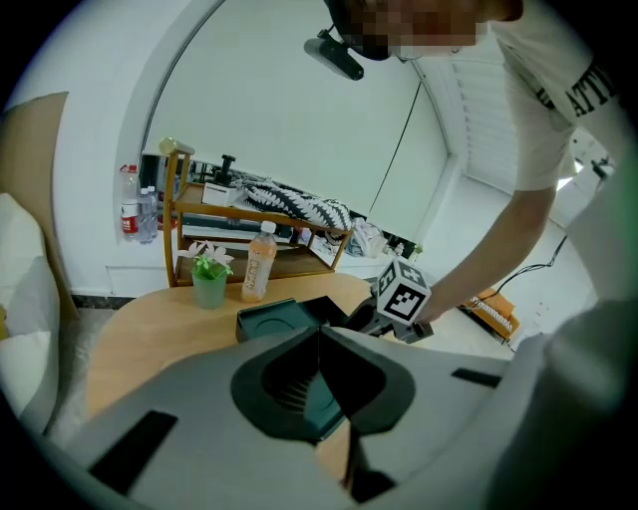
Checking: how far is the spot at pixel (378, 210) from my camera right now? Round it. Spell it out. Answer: One hundred fifty-eight centimetres
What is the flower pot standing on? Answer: The wooden table.
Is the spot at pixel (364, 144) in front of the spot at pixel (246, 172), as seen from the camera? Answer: No
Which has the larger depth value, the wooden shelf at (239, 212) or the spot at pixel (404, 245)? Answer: The spot at pixel (404, 245)
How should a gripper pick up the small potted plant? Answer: Grip it gently by the pot and keep it upright, without squeezing the flowers or leaves.
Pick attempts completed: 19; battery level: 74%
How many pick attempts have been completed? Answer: 19 pick attempts
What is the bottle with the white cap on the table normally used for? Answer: It is normally used to hold a drink.
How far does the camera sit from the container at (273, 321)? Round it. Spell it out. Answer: Twenty-nine centimetres
